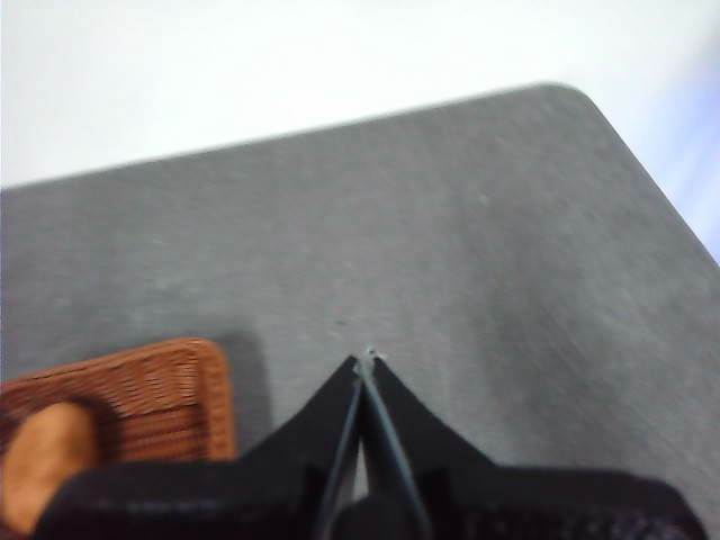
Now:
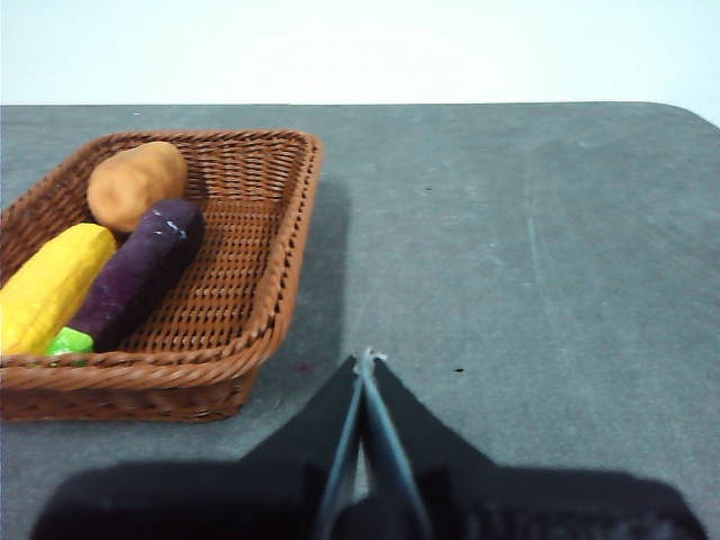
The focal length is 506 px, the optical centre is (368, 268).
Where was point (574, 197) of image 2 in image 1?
[477, 306]
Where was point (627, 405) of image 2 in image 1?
out of view
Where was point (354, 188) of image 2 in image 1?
[264, 336]
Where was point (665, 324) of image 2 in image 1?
hidden
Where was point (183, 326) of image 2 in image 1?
out of view
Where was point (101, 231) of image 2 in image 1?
out of view
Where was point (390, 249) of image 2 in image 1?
hidden
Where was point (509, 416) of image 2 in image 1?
out of view
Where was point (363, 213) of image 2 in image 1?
[282, 383]
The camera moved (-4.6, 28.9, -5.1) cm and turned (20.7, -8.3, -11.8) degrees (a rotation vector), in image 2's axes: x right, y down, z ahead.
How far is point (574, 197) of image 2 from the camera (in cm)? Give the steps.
In image 1: (477, 306)
Lens distortion: small
Corrected for the turn = (477, 306) rotated by (-20.7, 8.3, 11.8) degrees = (541, 544)
Parallax in y = 544 - 197 = 347 px
Pixels from centre = 544 - 268 = 276 px
Depth = (focal length * move down - pixels from centre * move ahead) / parallax = (506 * 28.9 - 276 * (-5.1)) / 347 = (14623.4 - (-1407.6)) / 347 = 16031 / 347 = 46.2 cm
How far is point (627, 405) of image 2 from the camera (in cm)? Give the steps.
In image 1: out of view, so can't triangulate
Depth ≈ 27.0 cm
